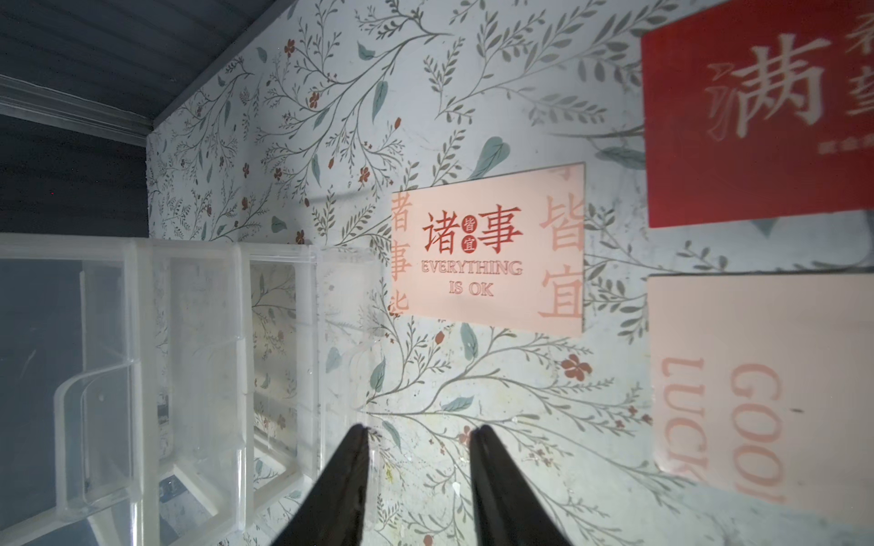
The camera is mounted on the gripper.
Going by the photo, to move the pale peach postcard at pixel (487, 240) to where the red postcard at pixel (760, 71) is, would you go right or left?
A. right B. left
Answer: A.
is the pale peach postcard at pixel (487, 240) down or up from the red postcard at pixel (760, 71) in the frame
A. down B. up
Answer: A.
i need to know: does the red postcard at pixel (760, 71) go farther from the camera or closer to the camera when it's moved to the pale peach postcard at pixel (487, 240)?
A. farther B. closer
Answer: A.
